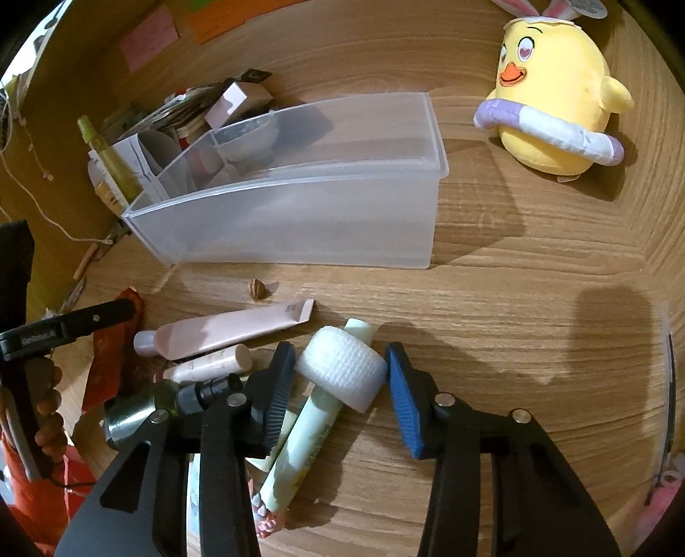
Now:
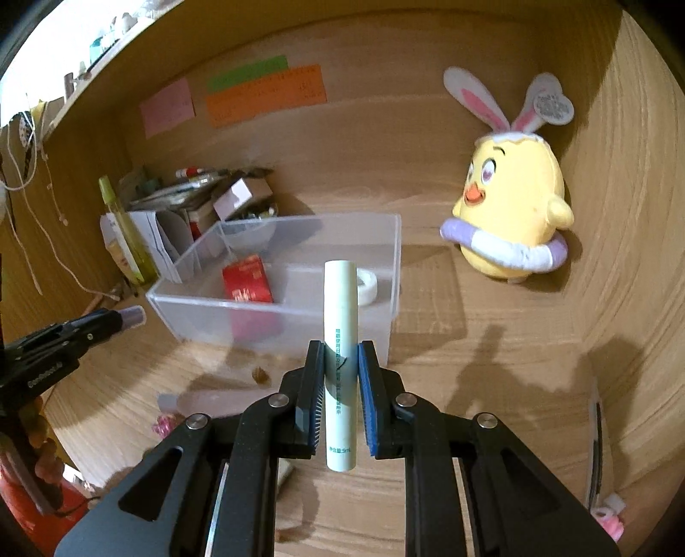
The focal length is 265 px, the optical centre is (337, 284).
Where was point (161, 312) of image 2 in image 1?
[142, 234]
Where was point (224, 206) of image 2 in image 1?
[216, 115]
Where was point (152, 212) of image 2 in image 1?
[135, 135]
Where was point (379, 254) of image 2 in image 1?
[404, 142]
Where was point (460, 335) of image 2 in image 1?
[517, 231]
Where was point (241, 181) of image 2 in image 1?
[233, 85]
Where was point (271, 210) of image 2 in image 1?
[271, 111]
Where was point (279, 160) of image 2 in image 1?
[277, 62]
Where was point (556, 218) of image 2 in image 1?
[614, 98]
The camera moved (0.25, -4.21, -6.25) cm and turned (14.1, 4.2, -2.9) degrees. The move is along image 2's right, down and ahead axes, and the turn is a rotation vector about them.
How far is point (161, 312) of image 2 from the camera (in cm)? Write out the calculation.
Same point in image 1: (142, 234)
Lens distortion: too large to triangulate
Estimated depth ~ 25.1 cm
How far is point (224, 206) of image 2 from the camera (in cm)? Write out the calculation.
Same point in image 1: (216, 115)
Lens distortion: too large to triangulate
Estimated depth ~ 37.5 cm
